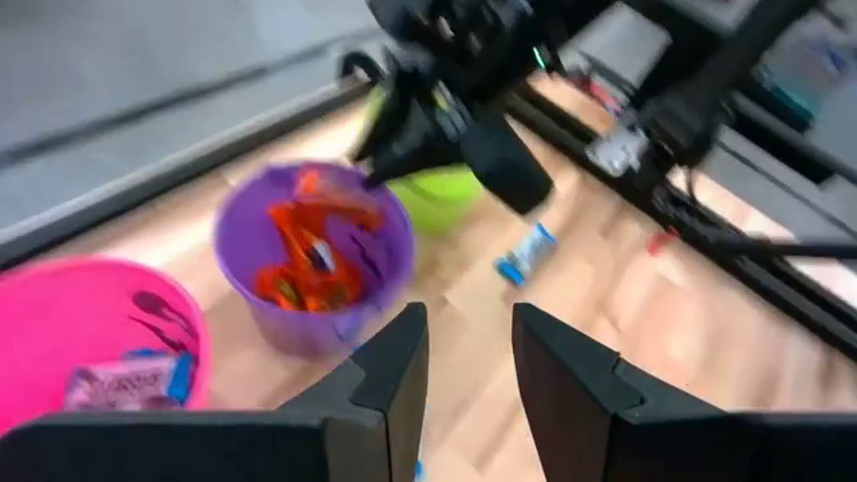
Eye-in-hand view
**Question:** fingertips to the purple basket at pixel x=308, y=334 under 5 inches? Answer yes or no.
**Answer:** no

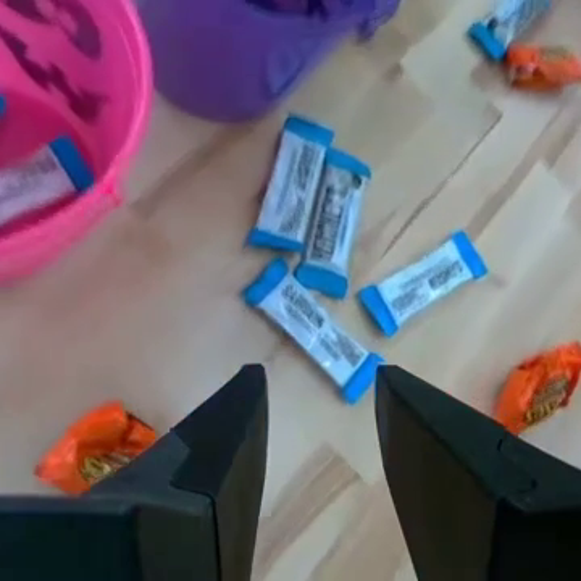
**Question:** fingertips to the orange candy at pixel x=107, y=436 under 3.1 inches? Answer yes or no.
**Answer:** no

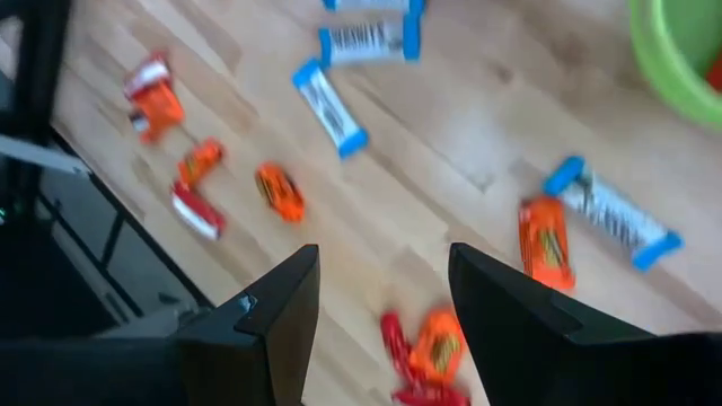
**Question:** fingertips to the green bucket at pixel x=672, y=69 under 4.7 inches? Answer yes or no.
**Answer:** no

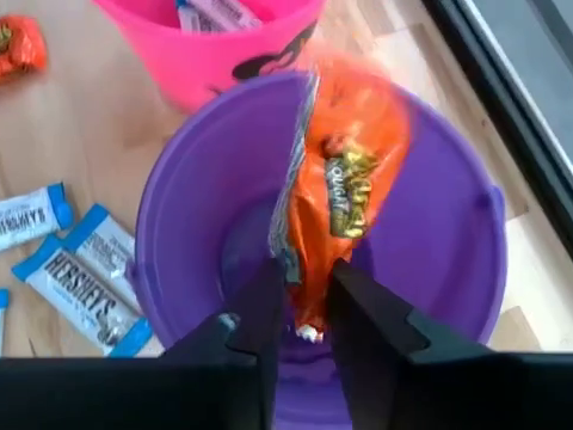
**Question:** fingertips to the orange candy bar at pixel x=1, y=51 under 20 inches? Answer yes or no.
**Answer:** yes

